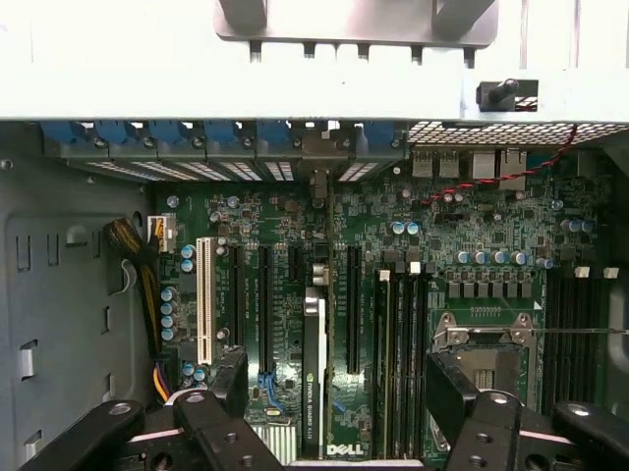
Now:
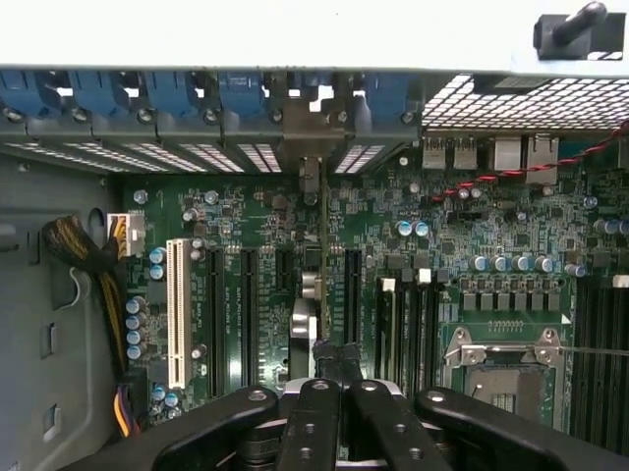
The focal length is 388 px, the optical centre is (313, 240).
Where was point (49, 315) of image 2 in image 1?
[105, 299]
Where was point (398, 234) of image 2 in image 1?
[392, 232]
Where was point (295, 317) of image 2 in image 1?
[307, 300]
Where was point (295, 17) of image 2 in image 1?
[315, 84]
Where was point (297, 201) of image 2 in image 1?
[306, 205]
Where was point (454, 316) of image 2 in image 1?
[441, 303]
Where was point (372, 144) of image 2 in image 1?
[369, 162]
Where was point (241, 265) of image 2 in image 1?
[259, 259]
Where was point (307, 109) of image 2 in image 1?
[319, 137]
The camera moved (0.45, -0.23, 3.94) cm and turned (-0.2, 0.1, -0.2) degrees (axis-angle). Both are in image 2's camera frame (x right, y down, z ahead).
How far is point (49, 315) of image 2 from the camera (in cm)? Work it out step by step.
Match in image 1: (105, 299)
Lens distortion: small
With the camera's turn undone = (105, 299) rotated by (0.2, -0.1, 0.2) degrees = (104, 297)
Parallax in x = 104 - 49 = 55 px
Pixels from centre = 104 - 313 = -209 px
Depth = (focal length * move right - pixels from centre * move ahead) / parallax = (388 * 0.45 - (-209) * 3.94) / 55 = (174.6 - (-823.46)) / 55 = 998.06 / 55 = 18.1 cm
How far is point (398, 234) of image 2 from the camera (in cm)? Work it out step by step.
Match in image 1: (392, 232)
Lens distortion: small
With the camera's turn undone = (392, 232) rotated by (0.2, -0.1, 0.2) degrees = (391, 231)
Parallax in x = 391 - 398 = -7 px, too small to triangulate
Depth ~ 23.2 cm
